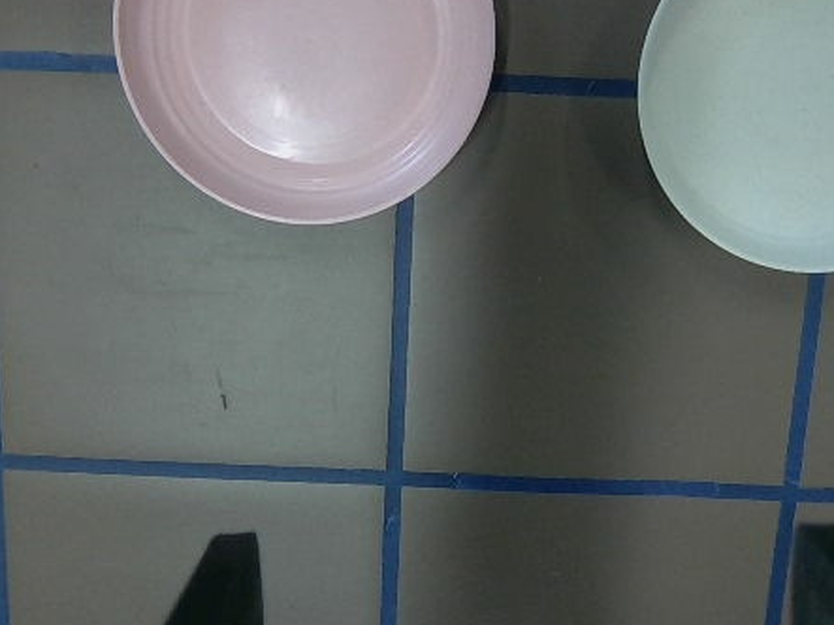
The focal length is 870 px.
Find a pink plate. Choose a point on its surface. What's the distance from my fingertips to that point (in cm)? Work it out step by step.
Where the fingertips would meet: at (520, 548), depth: about 16.0 cm
Pink plate: at (304, 6), depth: about 47.6 cm
Ahead = object depth - fingertip depth = 47.6 - 16.0 = 31.6 cm
Right of the fingertips: about -9.4 cm
Down from the fingertips: about -18.2 cm
Total distance = sqrt(ahead^2 + right^2 + down^2) = sqrt(31.6^2 + (-9.4)^2 + (-18.2)^2) = 37.7 cm
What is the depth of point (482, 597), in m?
0.545
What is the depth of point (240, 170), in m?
0.482
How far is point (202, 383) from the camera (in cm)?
51.8
